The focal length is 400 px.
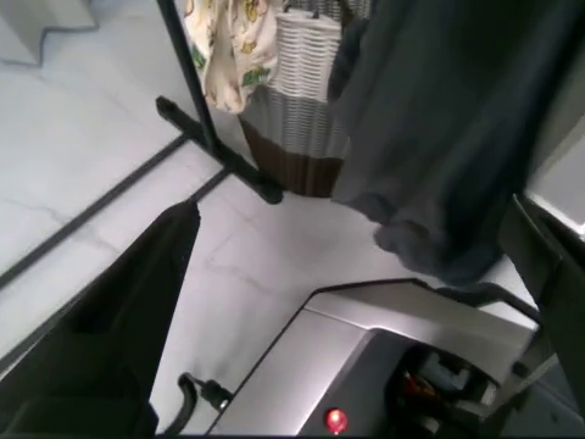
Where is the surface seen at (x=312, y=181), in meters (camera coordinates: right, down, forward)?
(0.045, -0.080, 0.836)

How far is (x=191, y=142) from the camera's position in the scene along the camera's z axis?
3.216 feet

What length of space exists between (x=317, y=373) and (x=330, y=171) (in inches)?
16.07

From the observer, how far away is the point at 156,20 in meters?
1.174

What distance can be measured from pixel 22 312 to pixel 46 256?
0.118 meters

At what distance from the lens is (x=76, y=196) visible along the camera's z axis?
0.930 metres

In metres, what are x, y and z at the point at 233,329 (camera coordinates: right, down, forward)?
(-0.114, 0.219, 0.791)

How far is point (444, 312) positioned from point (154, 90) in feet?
2.961

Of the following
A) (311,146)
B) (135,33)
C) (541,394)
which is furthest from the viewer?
(135,33)

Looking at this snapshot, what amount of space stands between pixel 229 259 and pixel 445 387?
1.581ft

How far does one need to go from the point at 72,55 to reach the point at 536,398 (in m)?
1.281

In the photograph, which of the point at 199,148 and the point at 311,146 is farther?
the point at 199,148

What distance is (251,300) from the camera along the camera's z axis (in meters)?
0.816

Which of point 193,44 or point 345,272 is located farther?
point 345,272

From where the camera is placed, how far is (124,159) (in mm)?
974

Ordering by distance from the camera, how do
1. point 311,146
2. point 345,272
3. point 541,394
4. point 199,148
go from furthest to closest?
1. point 199,148
2. point 345,272
3. point 311,146
4. point 541,394

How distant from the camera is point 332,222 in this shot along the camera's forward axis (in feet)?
2.919

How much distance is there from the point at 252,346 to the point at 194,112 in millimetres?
600

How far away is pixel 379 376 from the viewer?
538 millimetres

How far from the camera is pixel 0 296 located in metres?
0.829

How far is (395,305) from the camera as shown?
562 millimetres

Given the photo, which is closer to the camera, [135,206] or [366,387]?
[366,387]

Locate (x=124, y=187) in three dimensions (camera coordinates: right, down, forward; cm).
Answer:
(-37.6, -7.3, 92.4)
